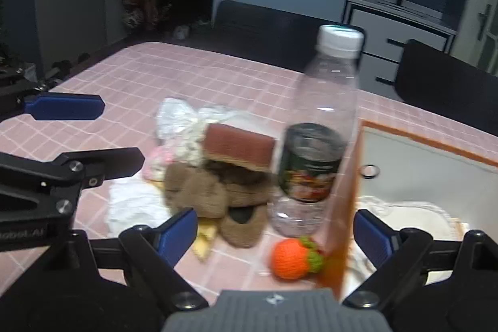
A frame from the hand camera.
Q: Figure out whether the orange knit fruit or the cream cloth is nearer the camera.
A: the orange knit fruit
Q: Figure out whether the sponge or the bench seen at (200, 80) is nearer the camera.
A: the sponge
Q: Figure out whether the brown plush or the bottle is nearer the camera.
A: the bottle
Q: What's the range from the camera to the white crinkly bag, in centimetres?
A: 40.6 cm
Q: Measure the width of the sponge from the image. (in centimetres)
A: 3.3 cm
